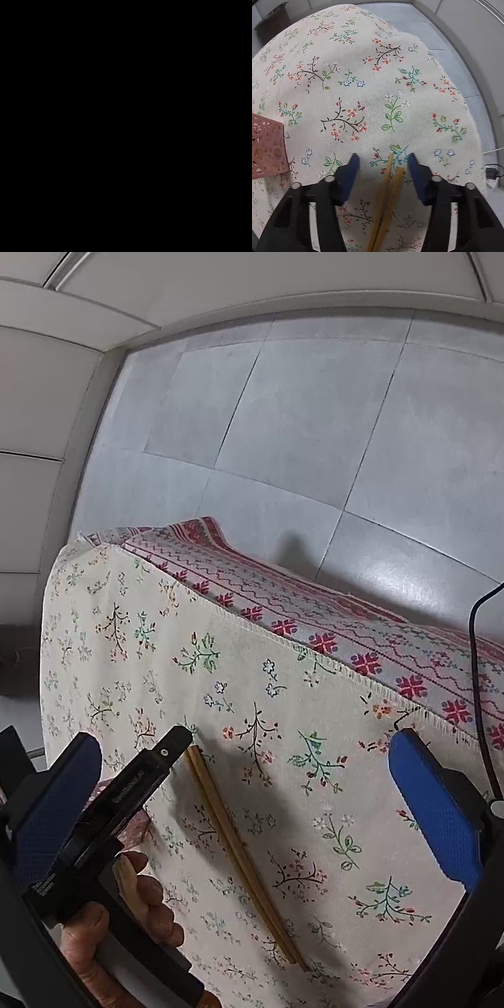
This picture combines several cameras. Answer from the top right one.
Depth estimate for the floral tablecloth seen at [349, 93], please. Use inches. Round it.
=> Its depth is about 6 in.
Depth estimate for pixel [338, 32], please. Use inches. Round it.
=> Its depth is about 6 in.
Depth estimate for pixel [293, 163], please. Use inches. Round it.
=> Its depth is about 5 in.
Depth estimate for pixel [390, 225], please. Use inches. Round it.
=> Its depth is about 4 in.
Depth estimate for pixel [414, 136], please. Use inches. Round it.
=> Its depth is about 5 in.
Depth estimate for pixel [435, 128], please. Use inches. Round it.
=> Its depth is about 5 in.
